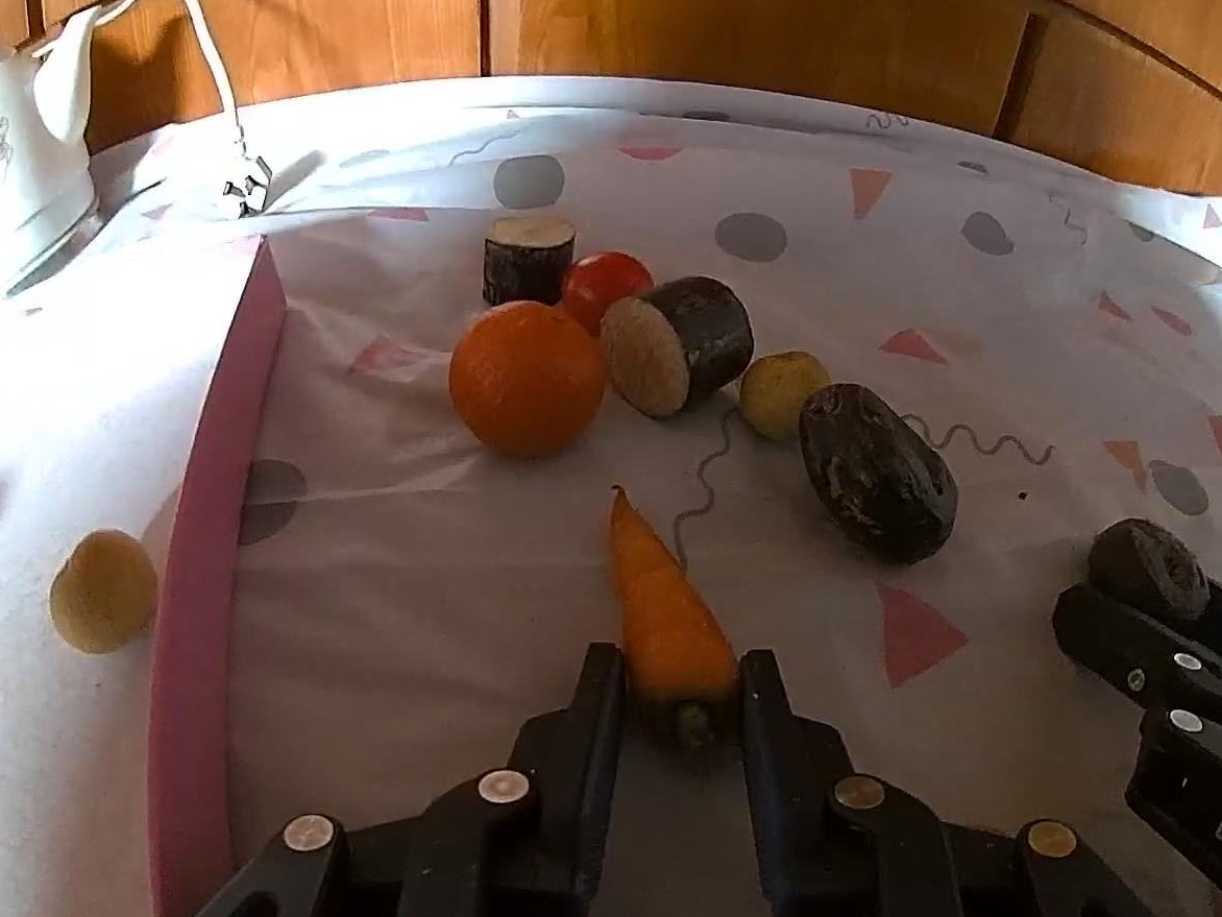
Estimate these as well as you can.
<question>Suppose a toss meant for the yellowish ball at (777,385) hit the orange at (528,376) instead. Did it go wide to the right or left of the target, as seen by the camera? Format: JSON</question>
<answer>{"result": "left"}</answer>
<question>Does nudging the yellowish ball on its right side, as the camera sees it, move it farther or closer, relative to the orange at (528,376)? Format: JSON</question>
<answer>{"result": "closer"}</answer>
